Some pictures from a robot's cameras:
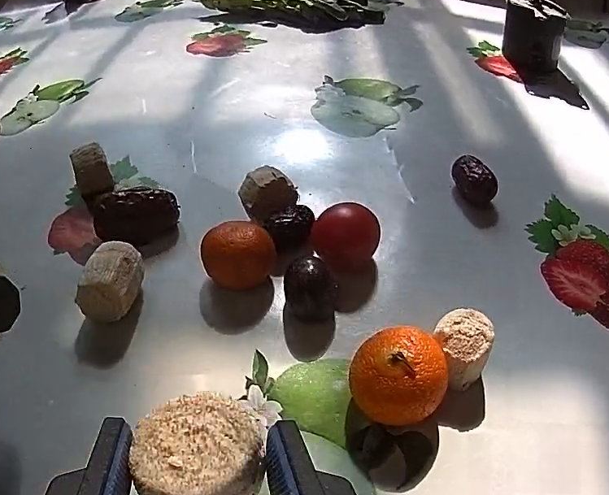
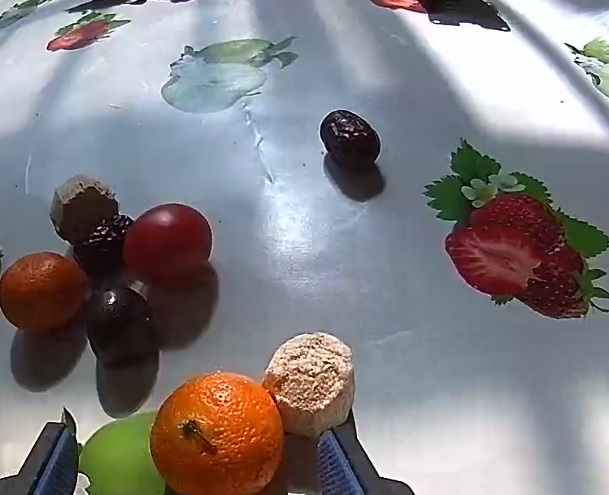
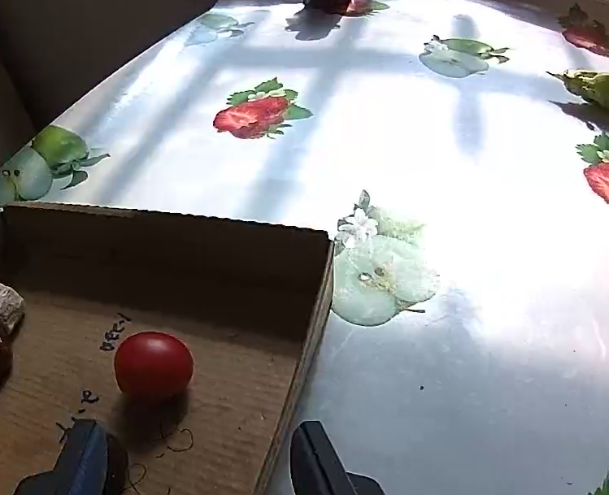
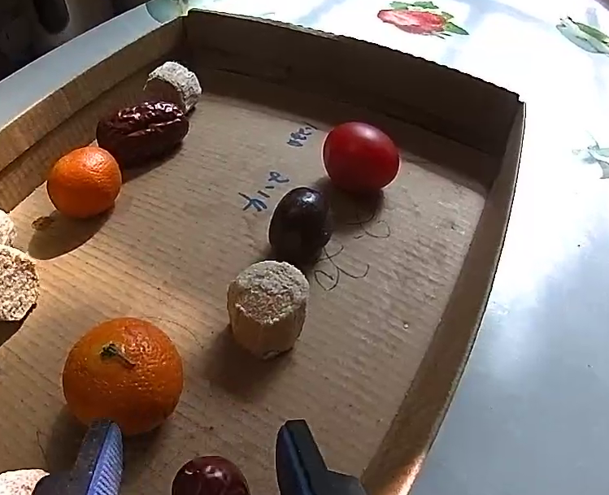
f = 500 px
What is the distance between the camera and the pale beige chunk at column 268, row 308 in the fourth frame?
5.7 in
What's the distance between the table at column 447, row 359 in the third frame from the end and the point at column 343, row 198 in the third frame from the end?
3.1 in
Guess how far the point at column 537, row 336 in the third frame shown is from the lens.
8.0 in
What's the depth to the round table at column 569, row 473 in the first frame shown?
6.1 in
